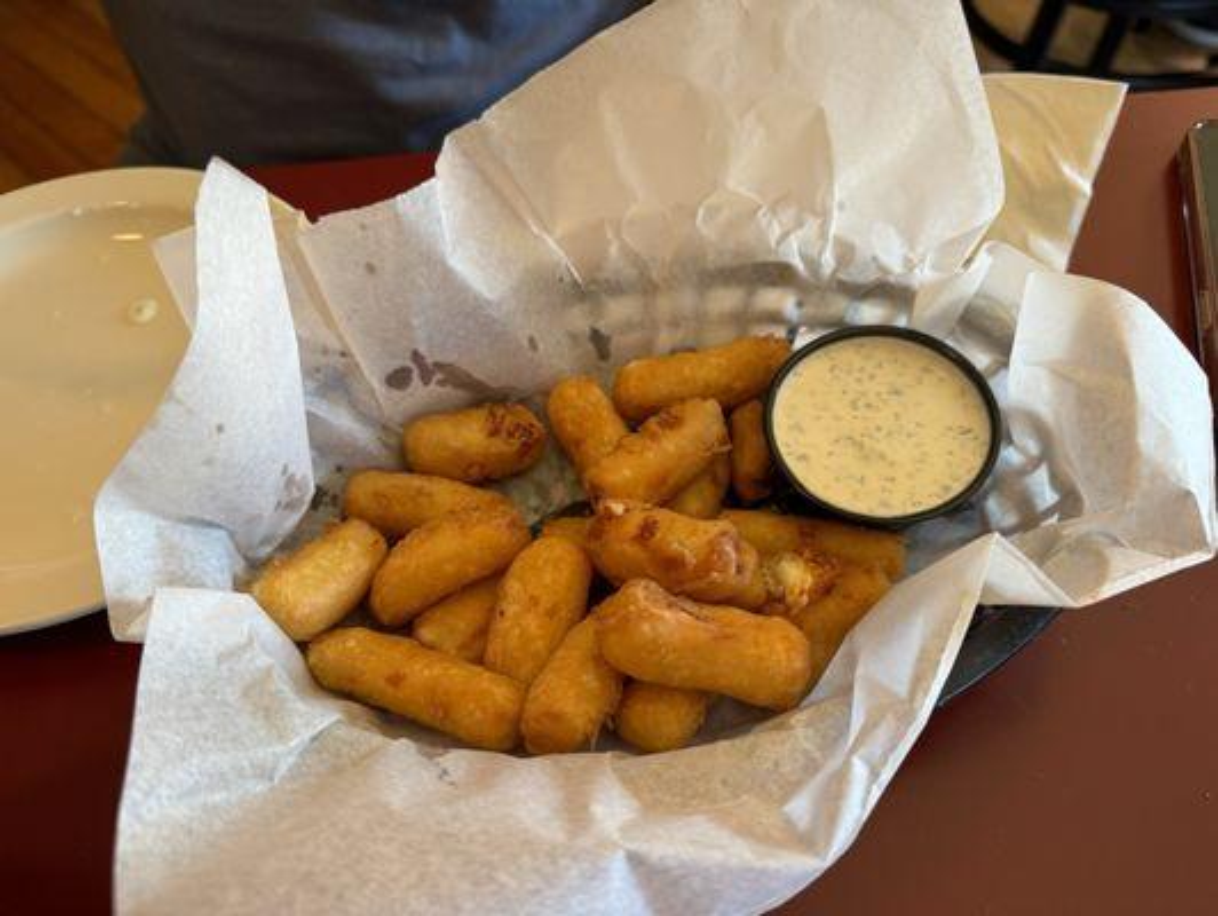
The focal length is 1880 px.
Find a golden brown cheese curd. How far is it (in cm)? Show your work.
Position in the image: (420, 685)
Edge pixels: (310, 644), (518, 722)
Apparent span = sqrt((518 - 310)^2 + (722 - 644)^2) = 222 px
True span: about 6.2 cm
Depth = focal length * true span / apparent span = 1880 * 6.2 / 222 = 52.5 cm
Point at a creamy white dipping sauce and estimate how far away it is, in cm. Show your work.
Position in the image: (880, 427)
Edge pixels: (774, 408), (987, 445)
Apparent span = sqrt((987 - 774)^2 + (445 - 408)^2) = 216 px
True span: about 6.5 cm
Depth = focal length * true span / apparent span = 1880 * 6.5 / 216 = 56.6 cm
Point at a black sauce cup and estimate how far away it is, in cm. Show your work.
Position in the image: (912, 340)
Edge pixels: (765, 406), (1001, 440)
Apparent span = sqrt((1001 - 765)^2 + (440 - 406)^2) = 238 px
True span: about 7.3 cm
Depth = focal length * true span / apparent span = 1880 * 7.3 / 238 = 57.7 cm
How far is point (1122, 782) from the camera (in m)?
0.504
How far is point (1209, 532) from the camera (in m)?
0.497
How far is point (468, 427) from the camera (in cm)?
58.6
